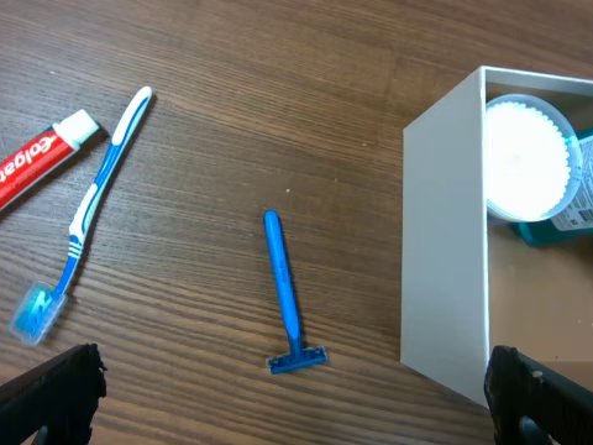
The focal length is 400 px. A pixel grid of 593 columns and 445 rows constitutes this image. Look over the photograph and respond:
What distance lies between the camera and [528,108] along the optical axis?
9.72 inches

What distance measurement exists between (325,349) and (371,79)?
0.215 meters

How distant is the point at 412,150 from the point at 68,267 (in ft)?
0.843

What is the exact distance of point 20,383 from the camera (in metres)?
0.071

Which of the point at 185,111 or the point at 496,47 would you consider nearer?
the point at 185,111

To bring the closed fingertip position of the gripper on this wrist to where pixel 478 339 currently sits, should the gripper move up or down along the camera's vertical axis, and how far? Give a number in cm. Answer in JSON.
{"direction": "down", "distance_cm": 2.7}

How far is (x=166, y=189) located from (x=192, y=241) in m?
0.042

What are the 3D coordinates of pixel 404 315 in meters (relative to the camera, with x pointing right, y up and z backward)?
(0.080, -0.069, -0.298)

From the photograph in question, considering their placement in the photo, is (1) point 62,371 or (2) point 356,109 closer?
(1) point 62,371

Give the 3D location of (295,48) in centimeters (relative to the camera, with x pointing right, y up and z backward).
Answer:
(-0.1, 13.8, -31.8)

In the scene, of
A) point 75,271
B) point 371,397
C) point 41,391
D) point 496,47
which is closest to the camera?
point 41,391

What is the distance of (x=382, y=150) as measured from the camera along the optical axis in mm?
319

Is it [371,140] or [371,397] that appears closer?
[371,397]

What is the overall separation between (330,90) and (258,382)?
22.7cm

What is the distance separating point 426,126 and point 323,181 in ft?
0.276

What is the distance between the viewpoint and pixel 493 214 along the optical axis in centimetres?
24.3

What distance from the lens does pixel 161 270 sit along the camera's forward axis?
0.920ft

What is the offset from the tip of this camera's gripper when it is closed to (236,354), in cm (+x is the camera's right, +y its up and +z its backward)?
(-4.1, -5.9, -18.7)

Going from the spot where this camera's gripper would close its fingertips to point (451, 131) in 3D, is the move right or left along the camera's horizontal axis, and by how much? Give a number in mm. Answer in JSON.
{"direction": "right", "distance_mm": 98}

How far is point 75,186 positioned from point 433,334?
0.853 feet

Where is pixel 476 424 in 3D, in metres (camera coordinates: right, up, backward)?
(0.138, -0.155, -0.304)

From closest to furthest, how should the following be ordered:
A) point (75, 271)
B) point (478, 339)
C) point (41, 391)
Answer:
1. point (41, 391)
2. point (478, 339)
3. point (75, 271)

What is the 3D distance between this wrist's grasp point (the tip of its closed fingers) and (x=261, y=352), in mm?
200

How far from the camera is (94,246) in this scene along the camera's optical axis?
0.275m

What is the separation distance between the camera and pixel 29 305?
0.842ft

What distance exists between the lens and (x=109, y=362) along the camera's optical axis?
268mm

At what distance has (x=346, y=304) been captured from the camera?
299 millimetres
